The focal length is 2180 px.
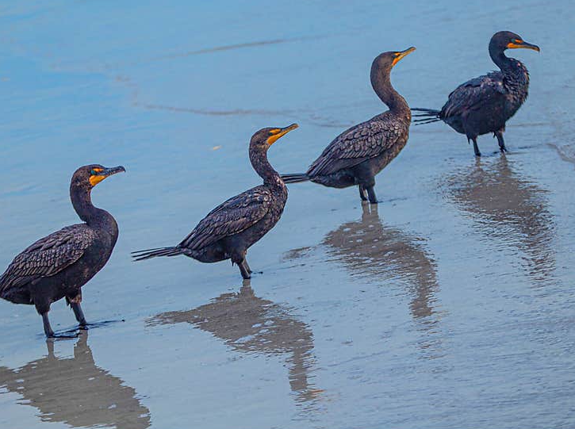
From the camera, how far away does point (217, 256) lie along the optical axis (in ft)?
51.9

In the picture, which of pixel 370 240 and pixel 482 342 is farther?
pixel 370 240

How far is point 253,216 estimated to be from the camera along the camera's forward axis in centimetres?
1575

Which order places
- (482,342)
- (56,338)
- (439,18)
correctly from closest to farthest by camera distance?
1. (482,342)
2. (56,338)
3. (439,18)

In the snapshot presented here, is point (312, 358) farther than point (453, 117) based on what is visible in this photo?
No

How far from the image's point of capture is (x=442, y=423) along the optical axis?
9605 millimetres

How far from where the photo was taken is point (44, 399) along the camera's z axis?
11.9 m

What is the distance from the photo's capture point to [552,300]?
1205 centimetres

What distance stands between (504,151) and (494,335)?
8924 millimetres

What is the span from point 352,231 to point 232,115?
30.6 feet

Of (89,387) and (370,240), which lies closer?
(89,387)

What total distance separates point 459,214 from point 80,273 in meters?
3.52

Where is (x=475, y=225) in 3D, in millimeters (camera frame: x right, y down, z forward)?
(1371, 81, 15870)

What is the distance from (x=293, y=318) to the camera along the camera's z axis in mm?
13387

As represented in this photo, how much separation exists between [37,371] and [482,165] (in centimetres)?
747

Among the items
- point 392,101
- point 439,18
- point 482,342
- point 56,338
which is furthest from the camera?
point 439,18

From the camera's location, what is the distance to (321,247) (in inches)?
646

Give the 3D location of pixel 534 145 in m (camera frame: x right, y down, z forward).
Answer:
(2.28, -0.63, 20.02)

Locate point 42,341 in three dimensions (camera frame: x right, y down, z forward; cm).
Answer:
(-161, 83, 1425)

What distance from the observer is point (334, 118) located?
80.0 feet

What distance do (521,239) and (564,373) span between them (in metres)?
4.67

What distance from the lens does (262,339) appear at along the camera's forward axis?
12784 millimetres

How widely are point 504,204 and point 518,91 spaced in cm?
385
